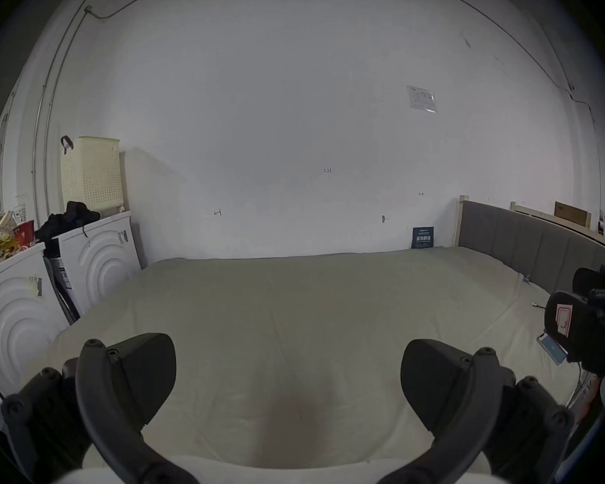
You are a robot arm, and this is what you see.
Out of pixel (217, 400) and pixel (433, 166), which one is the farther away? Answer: pixel (433, 166)
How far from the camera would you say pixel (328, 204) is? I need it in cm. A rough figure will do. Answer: 111
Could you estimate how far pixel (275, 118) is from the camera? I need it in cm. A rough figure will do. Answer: 97
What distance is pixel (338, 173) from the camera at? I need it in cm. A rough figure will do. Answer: 107
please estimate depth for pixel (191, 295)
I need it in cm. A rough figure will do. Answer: 70
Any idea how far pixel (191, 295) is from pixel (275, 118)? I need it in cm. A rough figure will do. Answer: 97
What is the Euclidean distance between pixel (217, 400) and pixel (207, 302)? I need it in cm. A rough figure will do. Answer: 41
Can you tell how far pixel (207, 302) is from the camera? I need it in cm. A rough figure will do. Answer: 66
